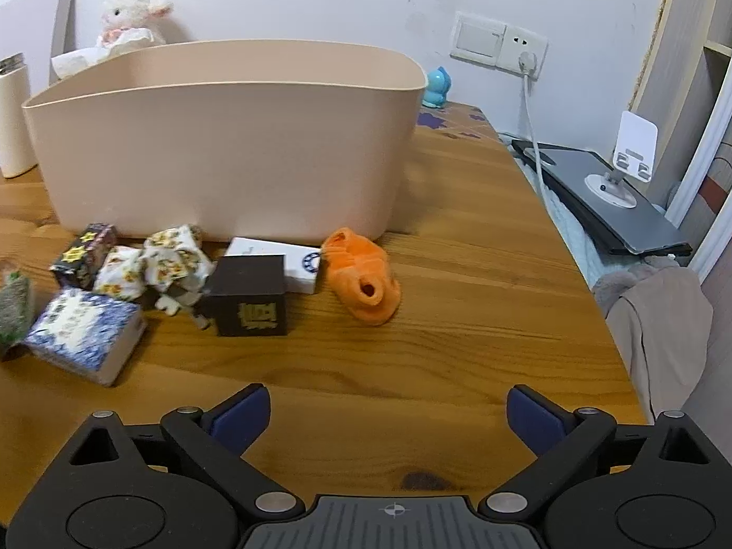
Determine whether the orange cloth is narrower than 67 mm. yes
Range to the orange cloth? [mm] approx. 211 mm
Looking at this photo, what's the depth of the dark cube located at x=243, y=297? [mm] approx. 186 mm
